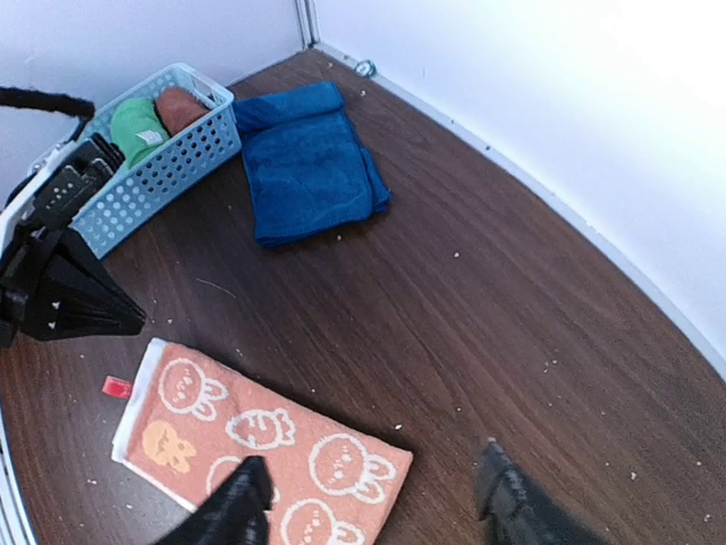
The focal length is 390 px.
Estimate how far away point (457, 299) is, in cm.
35.8
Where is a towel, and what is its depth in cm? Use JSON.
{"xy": [137, 130], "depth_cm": 44.0}
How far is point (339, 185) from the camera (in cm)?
42.5
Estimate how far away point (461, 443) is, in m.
0.290
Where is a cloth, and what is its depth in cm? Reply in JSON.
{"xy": [315, 182], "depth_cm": 42.7}
